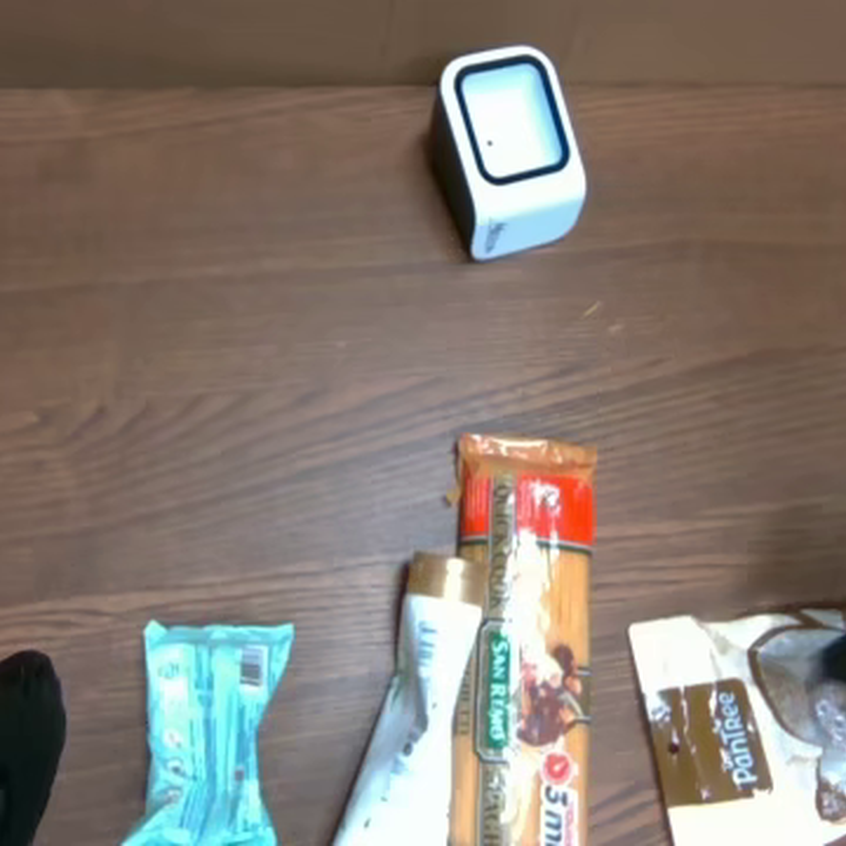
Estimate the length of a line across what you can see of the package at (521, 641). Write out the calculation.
True size ≈ 7.2 cm
Edge pixels: (478, 640), (588, 643)
Size in the image = sqrt((588 - 478)^2 + (643 - 640)^2) = 110 px
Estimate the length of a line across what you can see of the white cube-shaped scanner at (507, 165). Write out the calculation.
True size ≈ 13.6 cm
Edge pixels: (476, 55), (530, 245)
Size in the image = sqrt((530 - 476)^2 + (245 - 55)^2) = 198 px
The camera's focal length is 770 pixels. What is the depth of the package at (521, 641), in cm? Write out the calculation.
Distance = focal length * true size / size in the image = 770 * 7.2 / 110 = 50.4 cm
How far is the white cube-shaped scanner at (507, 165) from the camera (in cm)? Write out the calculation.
Distance = focal length * true size / size in the image = 770 * 13.6 / 198 = 52.9 cm
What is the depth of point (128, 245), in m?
0.537
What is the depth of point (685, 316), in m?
0.599
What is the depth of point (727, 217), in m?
0.637
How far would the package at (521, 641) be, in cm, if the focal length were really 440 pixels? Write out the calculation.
Distance = focal length * true size / size in the image = 440 * 7.2 / 110 = 28.8 cm
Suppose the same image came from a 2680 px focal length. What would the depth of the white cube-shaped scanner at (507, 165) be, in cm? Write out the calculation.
Distance = focal length * true size / size in the image = 2680 * 13.6 / 198 = 184.1 cm
